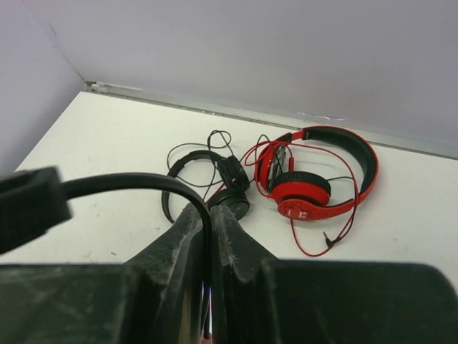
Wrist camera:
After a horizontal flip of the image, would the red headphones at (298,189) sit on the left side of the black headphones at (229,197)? Yes.
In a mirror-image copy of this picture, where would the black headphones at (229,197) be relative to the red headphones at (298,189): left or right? Right.
